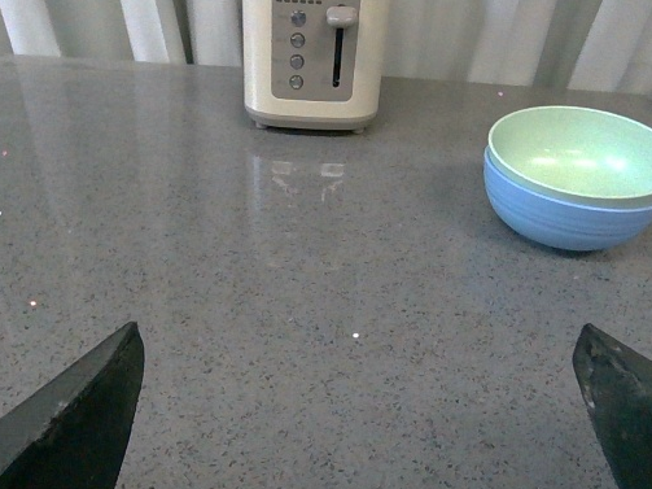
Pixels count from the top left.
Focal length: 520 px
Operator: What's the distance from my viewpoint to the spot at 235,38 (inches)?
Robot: 29.4
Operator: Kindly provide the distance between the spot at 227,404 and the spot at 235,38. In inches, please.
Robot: 24.5
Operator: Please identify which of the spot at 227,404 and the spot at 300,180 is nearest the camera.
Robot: spot at 227,404
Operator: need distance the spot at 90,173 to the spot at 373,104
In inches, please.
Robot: 11.9
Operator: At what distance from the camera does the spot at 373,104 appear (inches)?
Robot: 22.2
